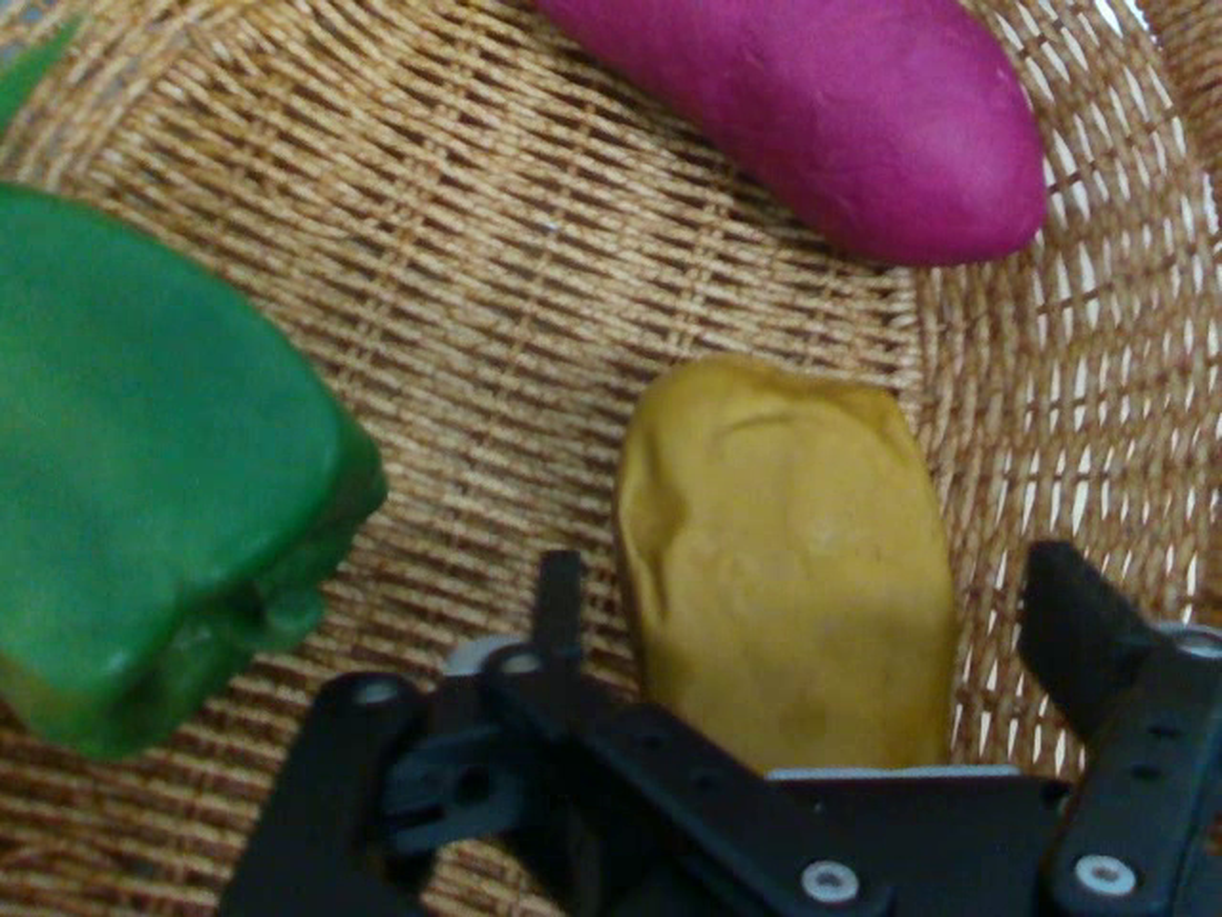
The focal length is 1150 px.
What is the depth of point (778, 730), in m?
0.17
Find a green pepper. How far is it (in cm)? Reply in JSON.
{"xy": [188, 476], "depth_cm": 15.9}
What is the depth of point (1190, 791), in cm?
10.5
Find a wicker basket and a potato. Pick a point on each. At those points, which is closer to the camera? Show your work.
Wicker basket: pixel (493, 239), depth ≈ 24.2 cm
Potato: pixel (778, 526), depth ≈ 18.0 cm
Compare the depths: 18.0 < 24.2
Closer to the camera: potato
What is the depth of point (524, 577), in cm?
22.6
